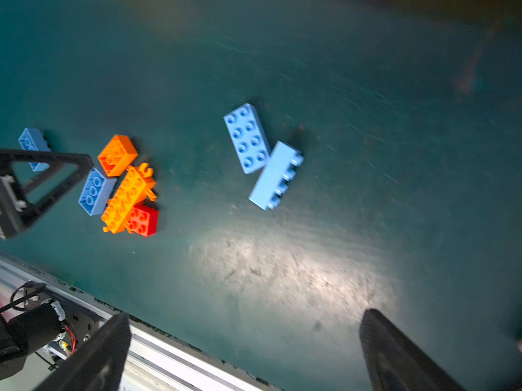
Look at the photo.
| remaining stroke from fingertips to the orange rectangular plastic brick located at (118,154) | 0.264m |
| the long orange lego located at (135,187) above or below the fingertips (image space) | above |
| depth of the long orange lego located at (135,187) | 0.333m |
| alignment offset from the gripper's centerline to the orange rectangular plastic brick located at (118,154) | 0.158m to the left / 0.028m down |
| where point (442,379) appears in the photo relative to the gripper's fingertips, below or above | below |
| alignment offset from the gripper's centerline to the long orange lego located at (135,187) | 0.131m to the left / 0.063m down |
